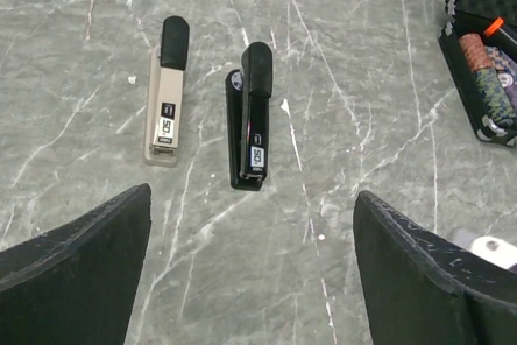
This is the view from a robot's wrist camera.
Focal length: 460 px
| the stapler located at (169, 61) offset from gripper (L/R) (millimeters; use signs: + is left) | +95 |
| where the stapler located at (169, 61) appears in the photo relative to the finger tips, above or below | above |
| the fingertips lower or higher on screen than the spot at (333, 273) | higher |
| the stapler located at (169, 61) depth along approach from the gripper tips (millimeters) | 262 |
